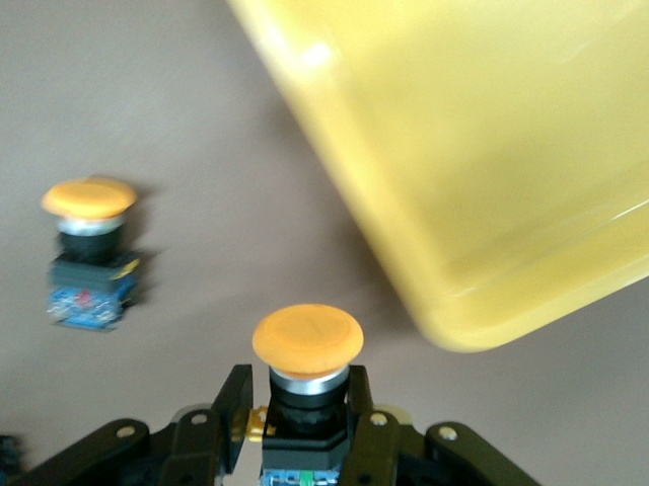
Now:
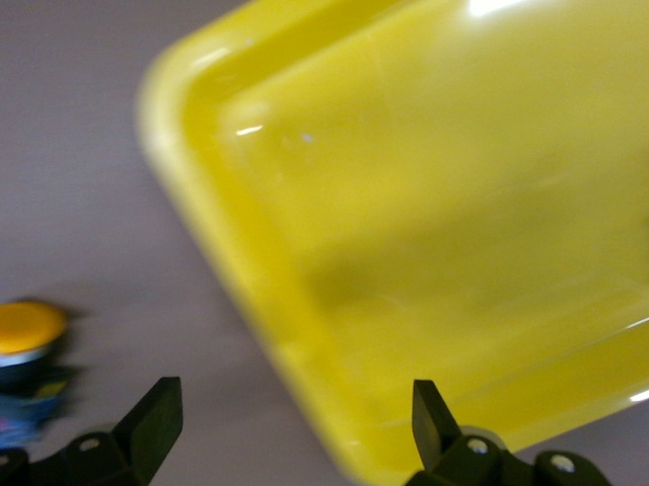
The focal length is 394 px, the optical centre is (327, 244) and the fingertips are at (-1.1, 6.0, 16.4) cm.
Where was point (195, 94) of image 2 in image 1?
out of view
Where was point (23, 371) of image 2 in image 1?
[103, 244]
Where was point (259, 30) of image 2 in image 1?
out of view
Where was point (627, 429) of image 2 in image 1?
out of view
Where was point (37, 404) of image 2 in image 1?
[119, 280]
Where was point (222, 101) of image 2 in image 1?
out of view
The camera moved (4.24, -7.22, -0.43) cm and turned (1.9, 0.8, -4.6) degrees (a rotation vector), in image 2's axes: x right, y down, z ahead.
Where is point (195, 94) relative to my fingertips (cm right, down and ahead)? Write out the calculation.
In image 1: out of view, so can't triangulate
Depth ~ 17.7 cm
Right of the camera = (x - centre x) * depth / focal length = (195 - 327) * 17.7 / 394 = -5.9 cm
Down from the camera = (y - centre y) * depth / focal length = (94 - 244) * 17.7 / 394 = -6.7 cm
Offset = (right, down, depth) - fingertips = (-5.9, -6.7, 17.7) - (-1.1, 6.0, 16.4) = (-4.8, -12.7, 1.3) cm
Would closing now pinch that exact spot? no
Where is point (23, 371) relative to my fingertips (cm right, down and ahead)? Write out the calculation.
In image 1: (103, 244)
Lens distortion: small
Without the rotation = (103, 244) rotated by (-1.9, -0.8, 4.6) degrees = (96, 239)
Shift in y = 239 - 371 = -132 px
Pixels from centre = 239 - 244 = -5 px
Depth = (focal length * move down - pixels from centre * move ahead) / shift = (394 * (-7.22) - (-5) * (-0.43)) / (-132) = (-2844.68 - 2.15) / (-132) = -2846.83 / (-132) = 21.6 cm
Right of the camera ~ -16.9 cm
Down from the camera ~ 7.1 cm
Offset = (right, down, depth) - fingertips = (-16.9, 7.1, 21.6) - (-1.1, 6.0, 16.4) = (-15.8, 1.1, 5.2) cm
Would closing now pinch that exact spot? no
